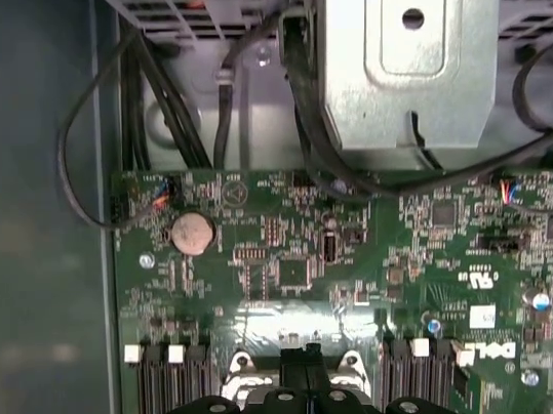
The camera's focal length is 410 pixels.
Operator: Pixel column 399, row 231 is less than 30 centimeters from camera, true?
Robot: Yes
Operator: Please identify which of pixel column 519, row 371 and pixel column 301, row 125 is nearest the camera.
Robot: Pixel column 301, row 125
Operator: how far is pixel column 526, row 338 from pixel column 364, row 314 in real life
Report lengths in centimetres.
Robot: 8.4 centimeters
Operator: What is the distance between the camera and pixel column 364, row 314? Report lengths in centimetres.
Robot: 20.6 centimeters
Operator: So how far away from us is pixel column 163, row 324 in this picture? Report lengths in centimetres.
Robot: 20.6 centimeters
